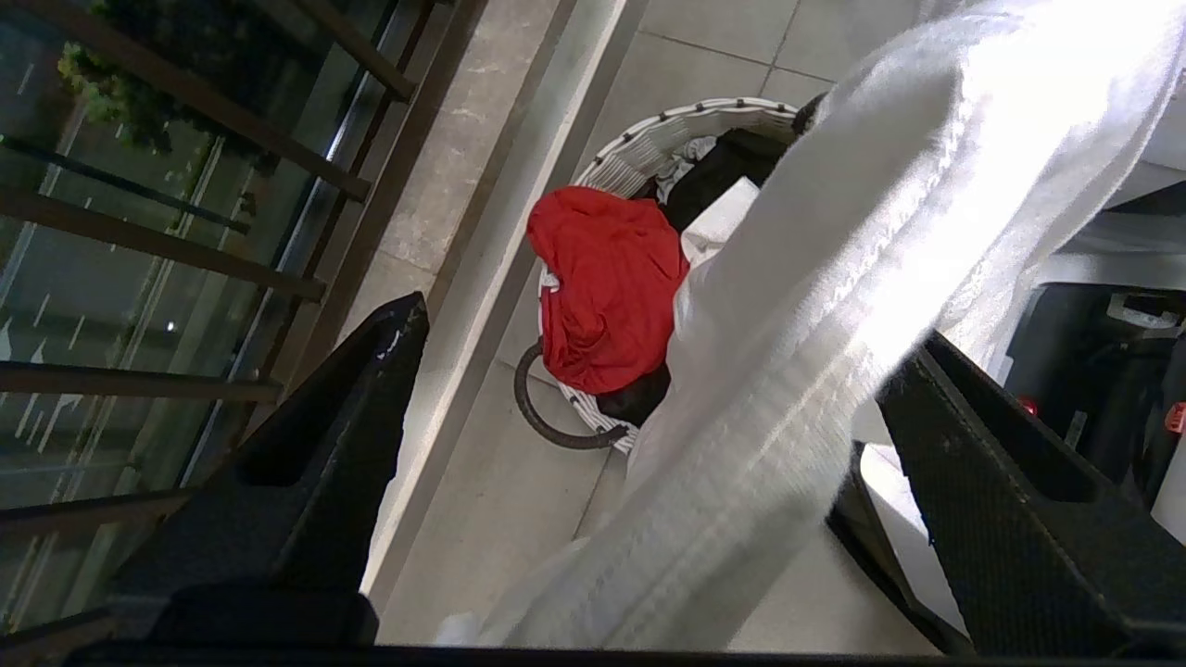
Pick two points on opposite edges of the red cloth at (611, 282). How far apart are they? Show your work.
Actual span ≈ 19.5 cm
Edge pixels: (600, 192), (625, 386)
Span in pixels = sqrt((625 - 600)^2 + (386 - 192)^2) = 196 px
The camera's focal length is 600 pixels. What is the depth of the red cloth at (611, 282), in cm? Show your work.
Depth = focal length * actual span / span in pixels = 600 * 19.5 / 196 = 59.7 cm
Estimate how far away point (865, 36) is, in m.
0.906
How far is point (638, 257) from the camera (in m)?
0.574
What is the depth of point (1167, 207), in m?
0.598
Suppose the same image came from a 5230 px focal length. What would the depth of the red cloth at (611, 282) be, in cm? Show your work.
Depth = focal length * actual span / span in pixels = 5230 * 19.5 / 196 = 520.3 cm
